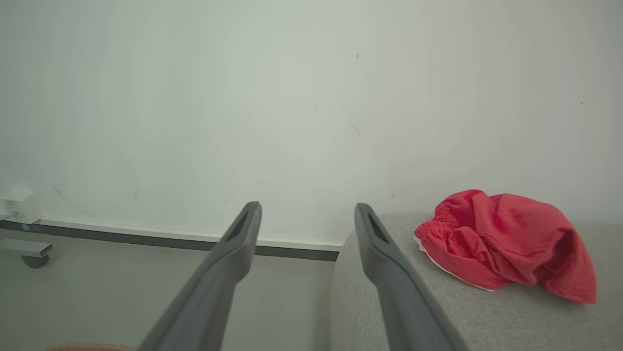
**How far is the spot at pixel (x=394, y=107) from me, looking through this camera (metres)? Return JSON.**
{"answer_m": 0.554}

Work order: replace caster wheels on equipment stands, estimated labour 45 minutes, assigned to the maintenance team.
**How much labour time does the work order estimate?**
The work order estimates 45 minutes of labour.

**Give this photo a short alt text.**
Gripper facing crumpled red cloth on grey upholstery

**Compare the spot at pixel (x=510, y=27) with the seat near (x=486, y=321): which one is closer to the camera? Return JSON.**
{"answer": "seat near (x=486, y=321)"}

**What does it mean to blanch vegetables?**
Boil them briefly, then chill in ice water.

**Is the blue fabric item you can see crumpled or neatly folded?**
It's red, not blue, and it's crumpled.

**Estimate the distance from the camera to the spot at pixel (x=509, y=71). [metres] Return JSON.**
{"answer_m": 0.502}

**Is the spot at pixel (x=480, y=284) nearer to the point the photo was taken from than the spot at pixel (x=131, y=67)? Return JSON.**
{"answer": true}

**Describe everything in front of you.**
A crumpled piece of red fabric lies on a grey, rounded, upholstered surface at the right, in front of a plain pale wall. My two gripper fingers reach up from the bottom, and the smooth floor is visible to the left. A caster wheel is at the left edge, and a bit of something orange shows at the bottom.

